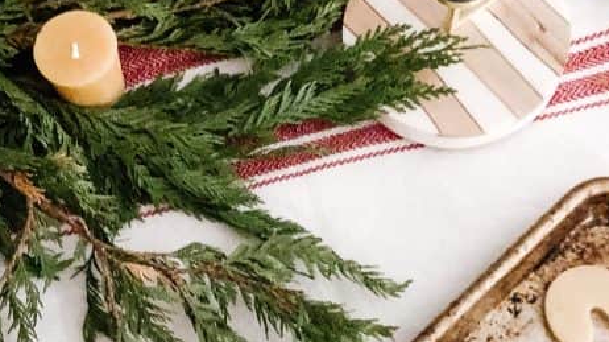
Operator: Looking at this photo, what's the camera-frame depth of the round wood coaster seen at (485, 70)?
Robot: Approximately 0.711 m.
